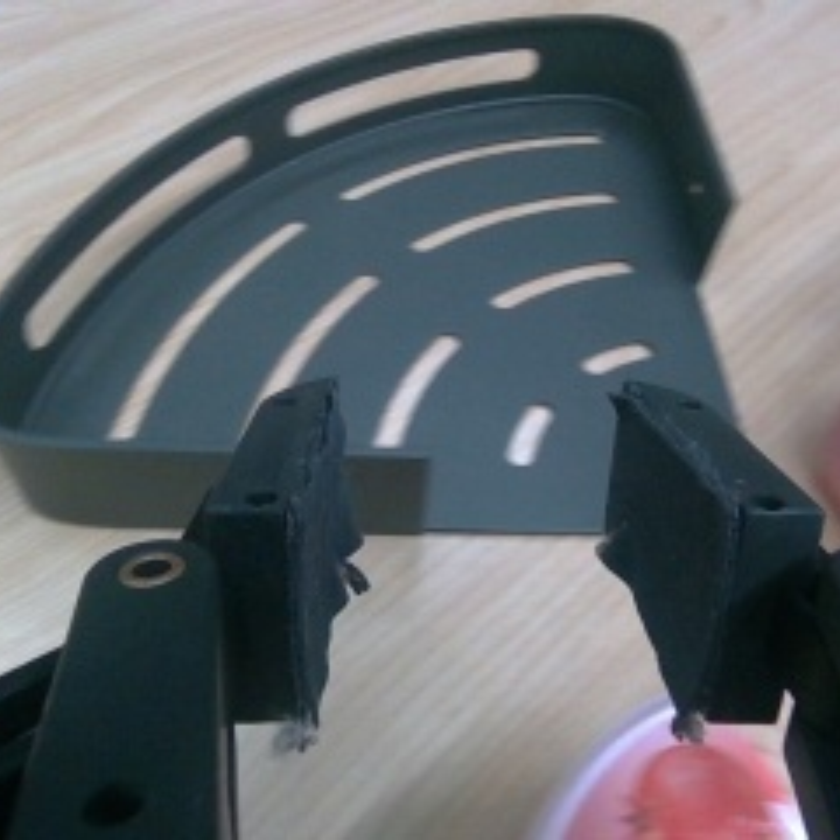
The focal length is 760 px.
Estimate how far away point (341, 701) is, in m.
0.19
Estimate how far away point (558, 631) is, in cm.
20.2
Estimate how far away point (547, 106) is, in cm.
34.0
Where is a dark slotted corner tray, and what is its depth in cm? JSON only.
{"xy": [561, 141], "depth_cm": 32.9}
